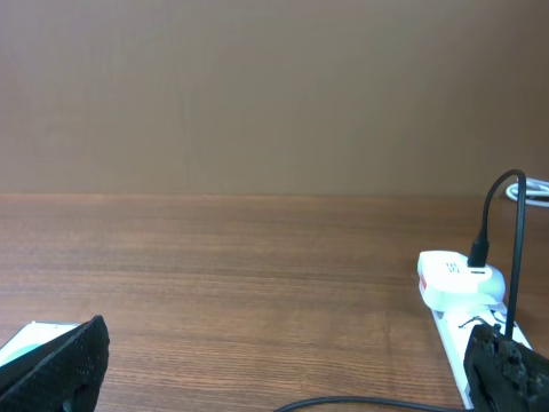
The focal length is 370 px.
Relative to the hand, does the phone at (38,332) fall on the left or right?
Left

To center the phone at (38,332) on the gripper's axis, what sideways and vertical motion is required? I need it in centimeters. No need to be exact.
Left 24 cm; down 19 cm

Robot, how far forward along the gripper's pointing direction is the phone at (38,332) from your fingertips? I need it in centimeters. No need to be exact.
20 cm

